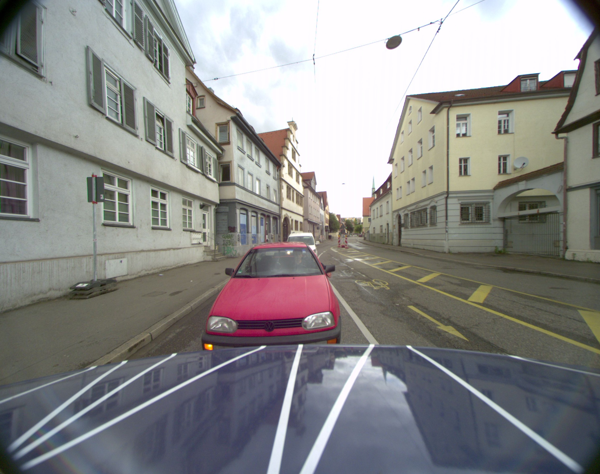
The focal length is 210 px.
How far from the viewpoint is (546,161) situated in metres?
14.4

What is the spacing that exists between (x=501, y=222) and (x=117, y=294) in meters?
21.3

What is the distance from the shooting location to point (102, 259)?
6.06 meters

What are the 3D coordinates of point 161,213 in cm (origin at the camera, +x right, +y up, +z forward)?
(-585, 107, 884)

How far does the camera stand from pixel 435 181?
1664 centimetres

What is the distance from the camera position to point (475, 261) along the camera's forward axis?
12.1m

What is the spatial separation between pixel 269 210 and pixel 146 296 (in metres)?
15.6

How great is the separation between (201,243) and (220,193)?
413cm

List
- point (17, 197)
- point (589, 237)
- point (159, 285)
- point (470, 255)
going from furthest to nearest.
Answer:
point (470, 255) → point (589, 237) → point (159, 285) → point (17, 197)

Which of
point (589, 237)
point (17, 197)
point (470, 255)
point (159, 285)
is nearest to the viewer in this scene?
point (17, 197)

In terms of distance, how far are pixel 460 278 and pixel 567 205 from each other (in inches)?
334

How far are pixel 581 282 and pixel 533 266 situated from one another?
3327 mm

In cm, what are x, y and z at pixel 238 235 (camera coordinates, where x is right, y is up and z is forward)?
(-432, 23, 1443)

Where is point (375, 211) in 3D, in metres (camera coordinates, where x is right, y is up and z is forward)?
(13.55, 5.11, 38.68)

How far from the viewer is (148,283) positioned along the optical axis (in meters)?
7.09

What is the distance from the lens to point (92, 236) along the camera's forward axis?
19.1 ft

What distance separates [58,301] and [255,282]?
15.8 feet

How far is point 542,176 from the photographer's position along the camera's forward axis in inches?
461

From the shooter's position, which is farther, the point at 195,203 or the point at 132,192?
the point at 195,203

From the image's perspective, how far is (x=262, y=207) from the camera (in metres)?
18.8

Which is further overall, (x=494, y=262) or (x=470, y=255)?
(x=470, y=255)

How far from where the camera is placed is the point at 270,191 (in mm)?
21141
